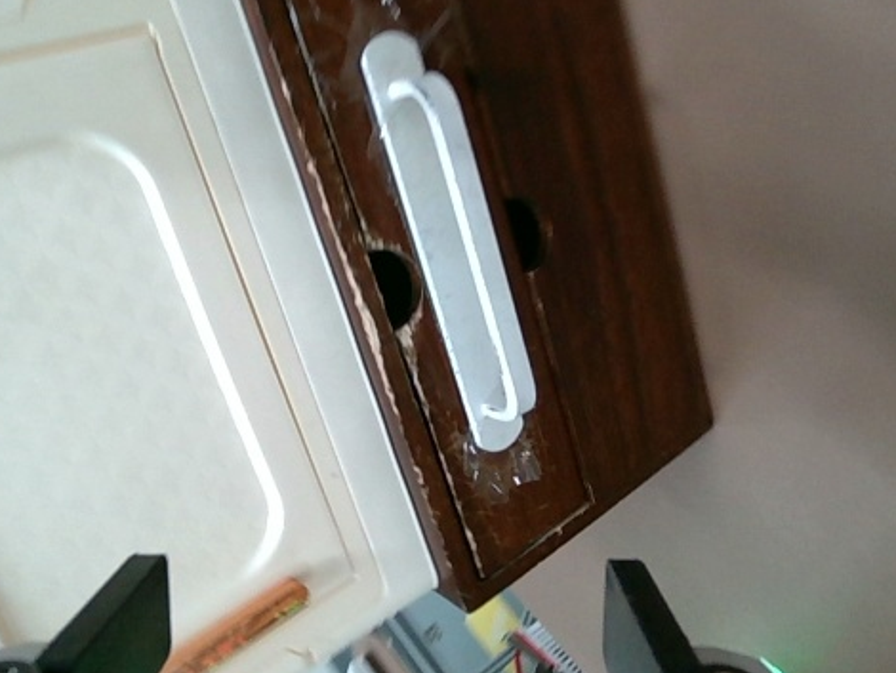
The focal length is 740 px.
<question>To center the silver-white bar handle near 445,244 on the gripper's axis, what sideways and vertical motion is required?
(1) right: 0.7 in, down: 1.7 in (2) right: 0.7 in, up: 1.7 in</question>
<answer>(2)</answer>
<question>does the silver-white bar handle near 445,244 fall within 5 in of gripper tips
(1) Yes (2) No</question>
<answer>(2)</answer>
